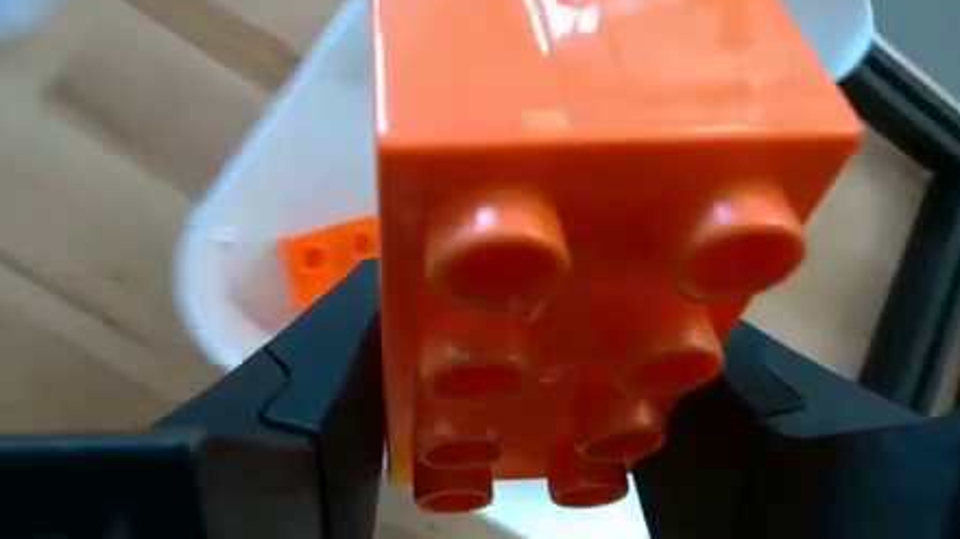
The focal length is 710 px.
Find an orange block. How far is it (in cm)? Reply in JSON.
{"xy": [618, 127], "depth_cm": 5.1}
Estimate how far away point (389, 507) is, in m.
0.244
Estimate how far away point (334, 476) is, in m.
0.065
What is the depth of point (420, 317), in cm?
6.3
